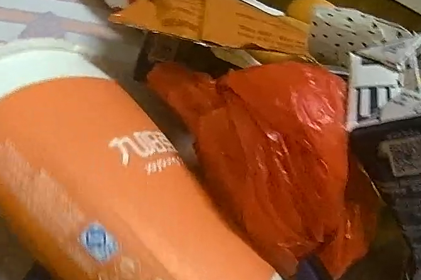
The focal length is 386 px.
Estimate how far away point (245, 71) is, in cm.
11.6
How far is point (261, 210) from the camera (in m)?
0.11
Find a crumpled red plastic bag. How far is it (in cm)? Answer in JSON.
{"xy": [272, 151], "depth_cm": 10.4}
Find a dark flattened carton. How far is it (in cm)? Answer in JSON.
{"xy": [417, 191], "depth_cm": 10.6}
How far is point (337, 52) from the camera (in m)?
0.20
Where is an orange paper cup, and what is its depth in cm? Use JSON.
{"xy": [110, 202], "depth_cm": 9.4}
